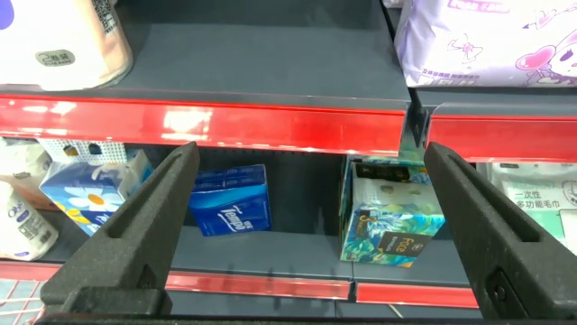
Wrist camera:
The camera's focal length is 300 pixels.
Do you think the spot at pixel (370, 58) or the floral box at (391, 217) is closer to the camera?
The spot at pixel (370, 58).
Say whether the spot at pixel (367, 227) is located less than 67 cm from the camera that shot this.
Yep.
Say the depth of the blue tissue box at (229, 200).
About 54.9 cm.
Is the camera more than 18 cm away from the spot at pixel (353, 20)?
Yep.
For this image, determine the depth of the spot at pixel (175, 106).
About 26.0 cm.
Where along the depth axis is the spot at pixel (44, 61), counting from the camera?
About 23.8 cm.
